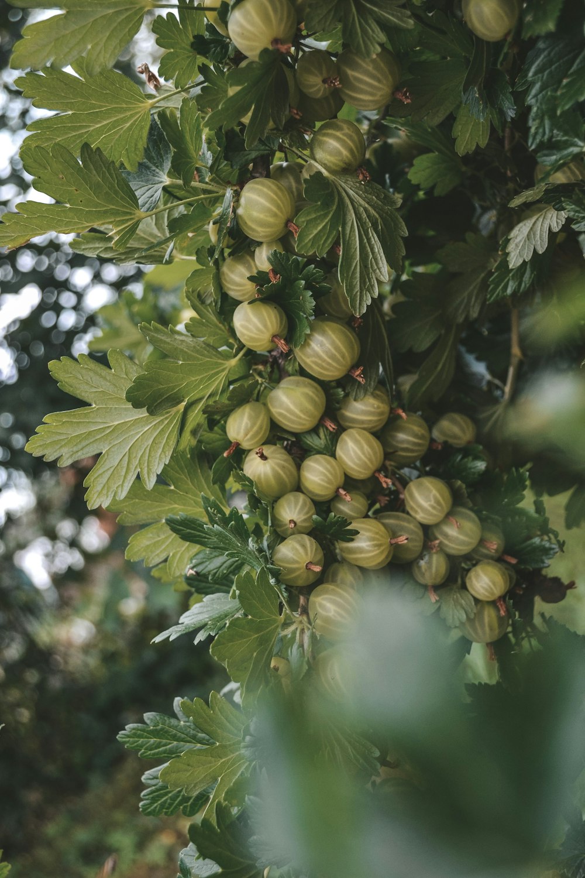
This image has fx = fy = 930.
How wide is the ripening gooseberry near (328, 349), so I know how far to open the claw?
~0.7 inches

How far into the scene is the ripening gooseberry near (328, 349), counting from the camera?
~11.0 inches

